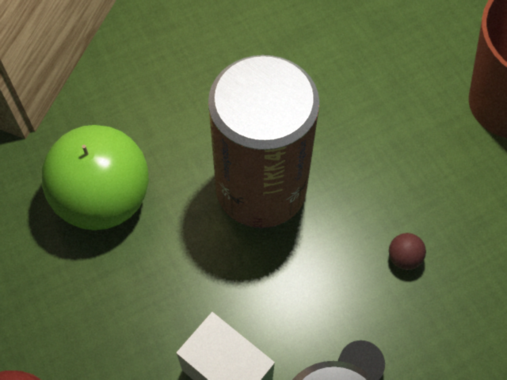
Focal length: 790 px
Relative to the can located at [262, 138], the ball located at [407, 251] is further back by 0.075 meters.
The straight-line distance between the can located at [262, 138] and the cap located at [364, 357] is 0.161 meters.
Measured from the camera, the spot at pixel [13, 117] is 0.565 meters away.
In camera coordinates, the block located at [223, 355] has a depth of 0.474 meters.
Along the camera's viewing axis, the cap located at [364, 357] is 0.505 meters out.
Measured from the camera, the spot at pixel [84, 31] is 0.614 meters away.
